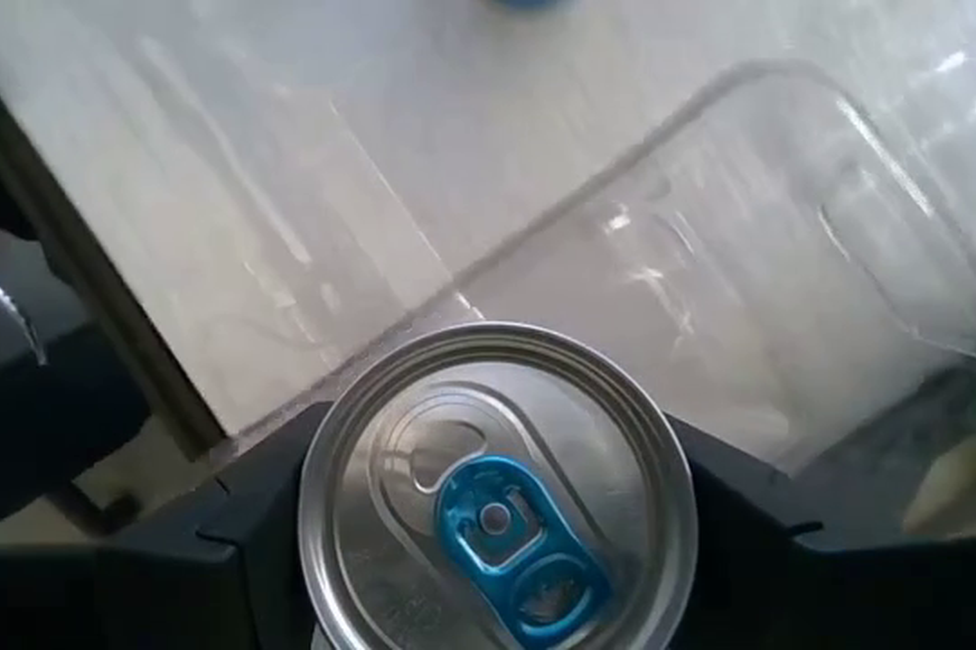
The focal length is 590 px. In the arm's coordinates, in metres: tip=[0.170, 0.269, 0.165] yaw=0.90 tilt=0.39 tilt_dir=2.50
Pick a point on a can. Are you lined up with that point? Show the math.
Can: pixel (497, 511)
Spot straight below the gripper: (477, 426)
Error right in the picture ~ 0.001 m
Error up in the picture ~ -0.009 m
Picture right, in the arm's axes = (cos(yaw), sin(yaw)) = (cos(0.90), sin(0.90)) = (0.622, 0.783)
Picture up, in the arm's axes = (-sin(yaw), cos(yaw)) = (-0.783, 0.622)
Move = error right * picture right + error up * picture up = 0.001 * (0.622, 0.783) + (-0.009) * (-0.783, 0.622) = (0.008, -0.005) m
Goal = tip + move = (0.170, 0.269) + (0.008, -0.005) = (0.178, 0.264) m
Distance to move = sqrt(0.008**2 + (-0.005)**2) = 0.009 m
Lined up (within 0.02 m)? 0.009 < 0.02, so yes
